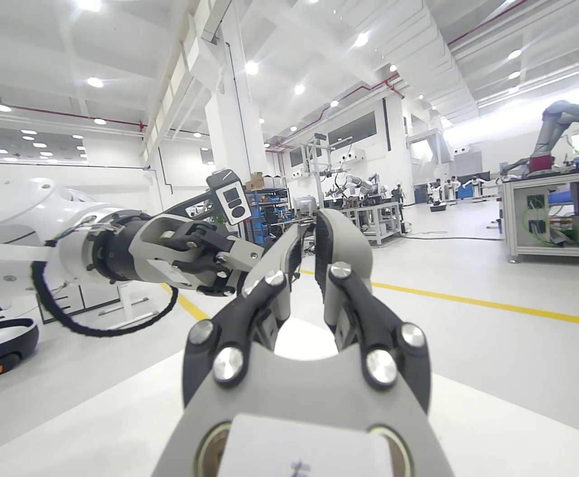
Camera distance of the spot at x=140, y=404? Tell me briefly. -> It's about 35 cm away.
The spot at x=473, y=258 — depth? Tell me briefly. -> It's about 265 cm away.
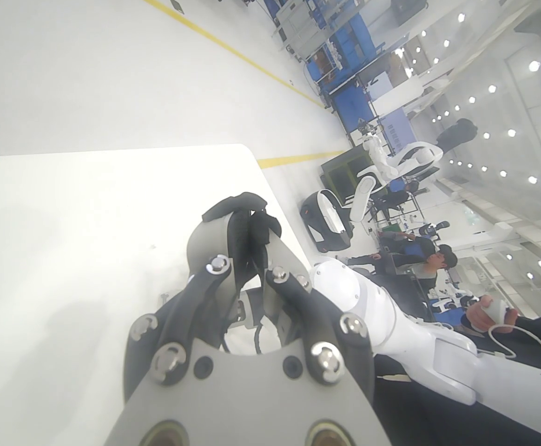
Camera distance of the spot at x=394, y=81? Tell me briefly. -> It's about 603 cm away.
The spot at x=122, y=340 — depth? Tell me briefly. -> It's about 27 cm away.
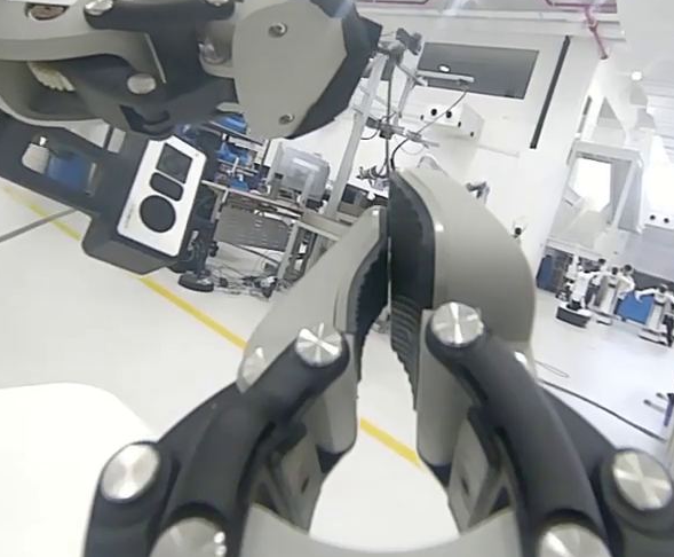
Camera distance of the spot at x=232, y=216? Tell me briefly. -> It's about 470 cm away.
The spot at x=562, y=67 — depth? Tell me briefly. -> It's about 767 cm away.
